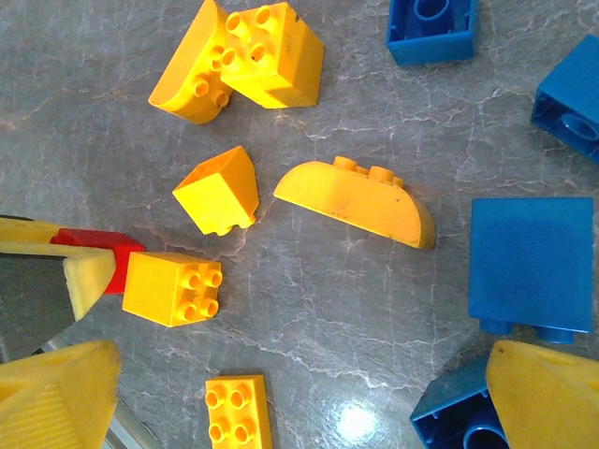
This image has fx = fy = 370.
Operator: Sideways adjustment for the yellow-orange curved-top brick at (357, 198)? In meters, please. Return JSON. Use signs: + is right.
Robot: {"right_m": 0.02}
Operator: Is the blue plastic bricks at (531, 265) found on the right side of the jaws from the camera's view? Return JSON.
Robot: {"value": true}
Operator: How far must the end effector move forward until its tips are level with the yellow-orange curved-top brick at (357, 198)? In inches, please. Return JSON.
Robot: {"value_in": 2}
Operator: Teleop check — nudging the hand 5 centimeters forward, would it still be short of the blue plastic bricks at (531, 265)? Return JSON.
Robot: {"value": false}
